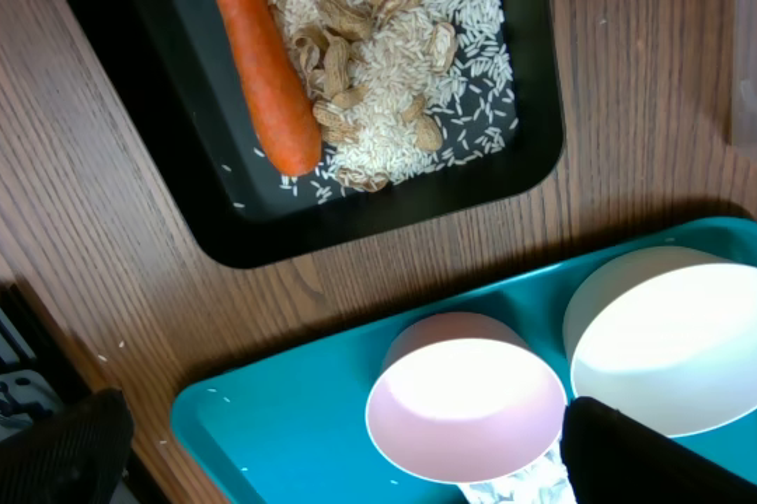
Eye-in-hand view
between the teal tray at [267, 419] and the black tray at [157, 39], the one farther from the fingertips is the teal tray.
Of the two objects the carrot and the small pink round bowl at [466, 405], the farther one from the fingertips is the small pink round bowl.
